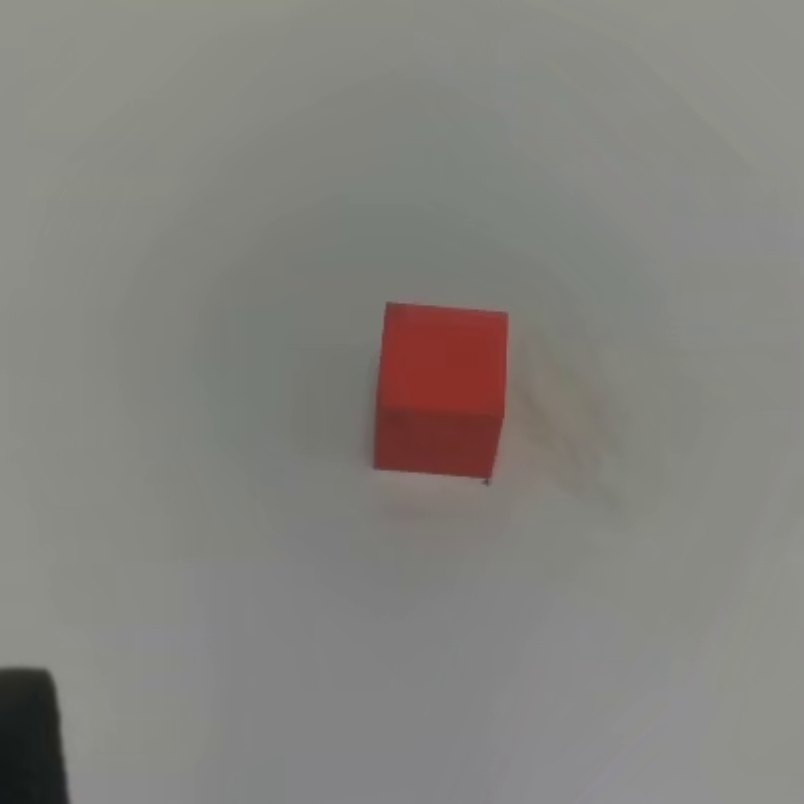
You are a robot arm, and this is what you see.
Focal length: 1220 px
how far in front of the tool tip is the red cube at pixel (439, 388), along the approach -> 23 centimeters
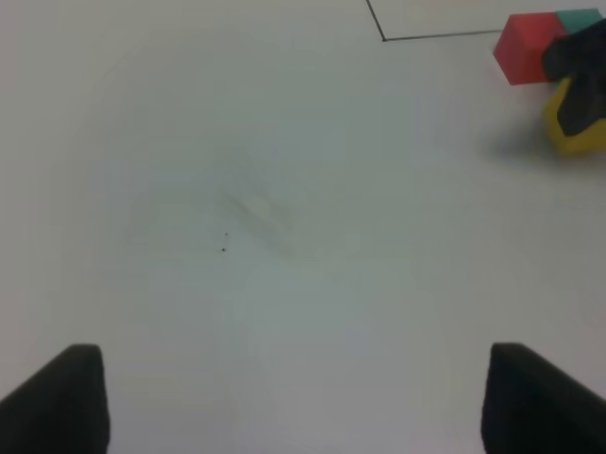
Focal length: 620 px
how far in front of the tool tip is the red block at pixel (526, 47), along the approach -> 39 centimeters
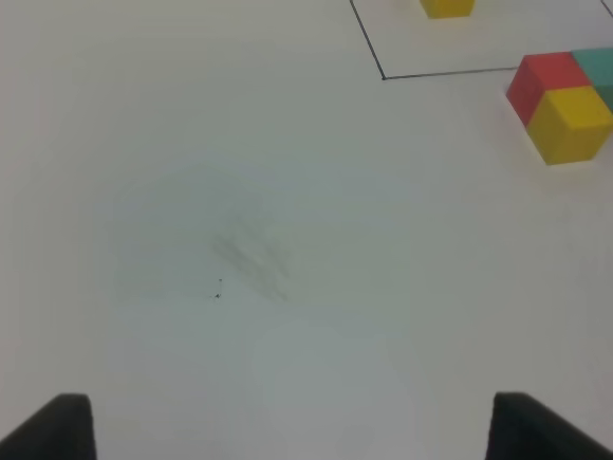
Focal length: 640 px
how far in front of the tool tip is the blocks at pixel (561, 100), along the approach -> 37 centimeters
